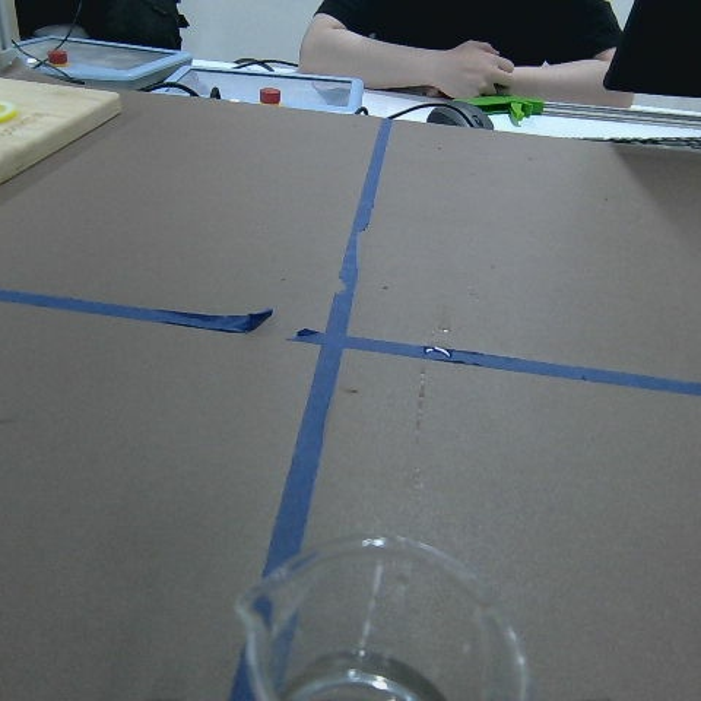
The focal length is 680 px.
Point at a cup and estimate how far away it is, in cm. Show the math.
Location: (365, 619)
Opposite edges: (241, 619), (503, 619)
Apparent size = 503 − 241 = 262 px
Actual size ≈ 7.5 cm
Depth = focal length × actual size / apparent size = 680 × 7.5 / 262 = 19.5 cm
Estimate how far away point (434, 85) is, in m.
1.16
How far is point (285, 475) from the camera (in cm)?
23.8
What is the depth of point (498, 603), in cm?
20.0
